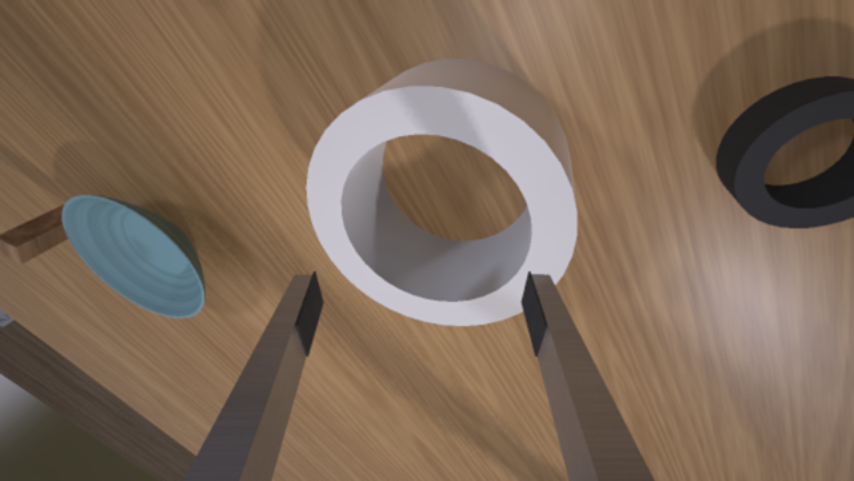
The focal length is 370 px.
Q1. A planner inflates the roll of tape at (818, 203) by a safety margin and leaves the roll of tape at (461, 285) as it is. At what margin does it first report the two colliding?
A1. 5 centimetres

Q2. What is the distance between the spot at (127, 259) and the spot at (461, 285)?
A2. 27 centimetres

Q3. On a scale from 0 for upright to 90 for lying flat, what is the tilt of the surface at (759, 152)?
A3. 90 degrees

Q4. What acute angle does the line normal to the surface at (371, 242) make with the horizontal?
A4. 0 degrees

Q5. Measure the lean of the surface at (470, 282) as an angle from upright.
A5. 0 degrees

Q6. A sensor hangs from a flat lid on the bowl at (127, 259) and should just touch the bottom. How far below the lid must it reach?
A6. 2 centimetres

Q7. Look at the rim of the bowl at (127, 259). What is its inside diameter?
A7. 10 centimetres

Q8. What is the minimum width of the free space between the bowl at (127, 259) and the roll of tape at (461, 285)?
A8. 12 centimetres

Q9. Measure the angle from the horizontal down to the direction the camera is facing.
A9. 52 degrees

